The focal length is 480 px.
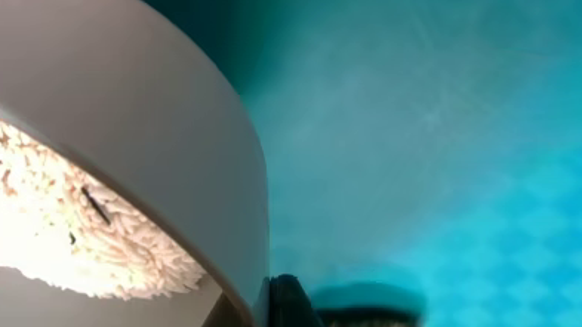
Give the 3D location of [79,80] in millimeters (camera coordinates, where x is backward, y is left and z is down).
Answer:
(-70, 32, -12)

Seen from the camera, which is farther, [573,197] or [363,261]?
[363,261]

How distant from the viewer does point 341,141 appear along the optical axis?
5.97 inches

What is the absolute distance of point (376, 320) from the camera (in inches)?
8.14

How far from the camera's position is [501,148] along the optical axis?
5.70 inches

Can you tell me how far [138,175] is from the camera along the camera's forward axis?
6.8 cm

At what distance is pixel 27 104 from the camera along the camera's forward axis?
0.06 m

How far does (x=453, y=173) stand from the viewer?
0.15m

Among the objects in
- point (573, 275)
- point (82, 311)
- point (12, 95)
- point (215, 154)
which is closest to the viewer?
point (12, 95)

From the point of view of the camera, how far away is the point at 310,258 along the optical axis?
0.19 meters

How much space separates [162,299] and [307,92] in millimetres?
76

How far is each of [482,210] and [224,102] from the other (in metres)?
0.10

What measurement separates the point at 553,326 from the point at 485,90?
11.3 centimetres

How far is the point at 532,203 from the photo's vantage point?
15.6 centimetres

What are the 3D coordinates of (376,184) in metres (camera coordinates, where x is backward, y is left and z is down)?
(-0.161, -0.028, 0.007)

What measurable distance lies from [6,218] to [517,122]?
14.6 cm

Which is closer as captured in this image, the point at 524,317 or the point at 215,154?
the point at 215,154

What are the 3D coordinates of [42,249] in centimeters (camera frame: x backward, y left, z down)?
(-13.8, 7.3, 2.5)

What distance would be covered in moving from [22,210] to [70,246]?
0.054 feet

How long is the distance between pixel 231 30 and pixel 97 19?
0.181 ft

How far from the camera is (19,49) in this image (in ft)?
0.22

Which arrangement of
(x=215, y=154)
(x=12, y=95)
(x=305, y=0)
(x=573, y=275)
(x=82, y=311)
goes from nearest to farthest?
(x=12, y=95), (x=215, y=154), (x=305, y=0), (x=82, y=311), (x=573, y=275)

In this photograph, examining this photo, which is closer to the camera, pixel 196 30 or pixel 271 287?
pixel 271 287
